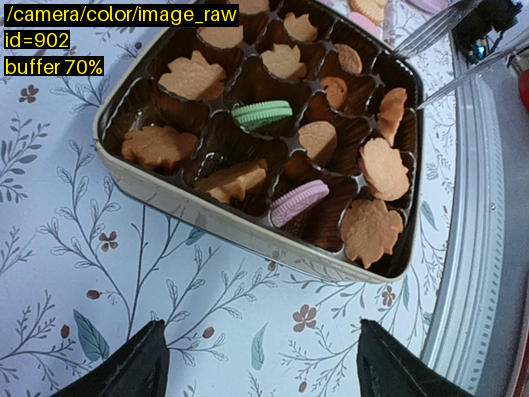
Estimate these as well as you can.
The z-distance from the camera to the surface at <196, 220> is 147 millimeters.
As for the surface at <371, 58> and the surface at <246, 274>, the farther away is the surface at <371, 58>.
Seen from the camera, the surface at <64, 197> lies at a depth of 142 millimeters.
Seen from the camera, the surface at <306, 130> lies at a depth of 166 millimeters.
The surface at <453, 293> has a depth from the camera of 229 millimeters.
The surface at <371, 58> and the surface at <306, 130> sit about 99 millimeters from each other.
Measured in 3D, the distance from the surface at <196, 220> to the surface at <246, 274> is 49 millimeters.
